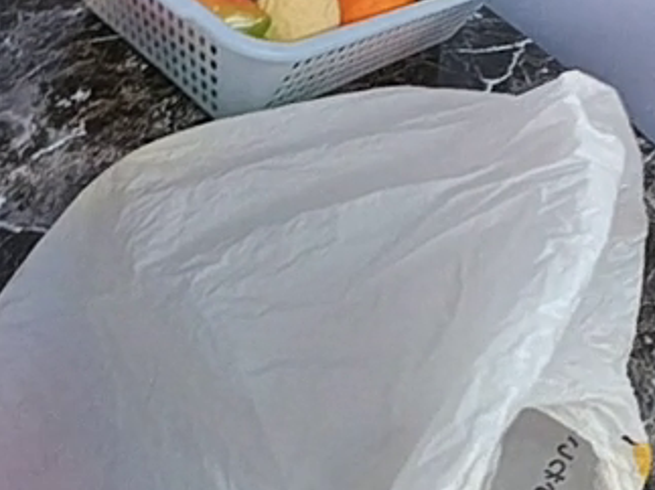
Say how far the white basket seen at <232, 61> is from pixel <134, 63>. [cm] No need to be exact.
13cm.
depth from camera for pixel <653, 349>
[cm] No need to be exact.
47cm.
Could you estimate how far pixel <51, 272> is from the camera in cm? No need to be exact.
32cm.
What's the depth to pixel <134, 63> in cm? No need to be exact.
49cm.
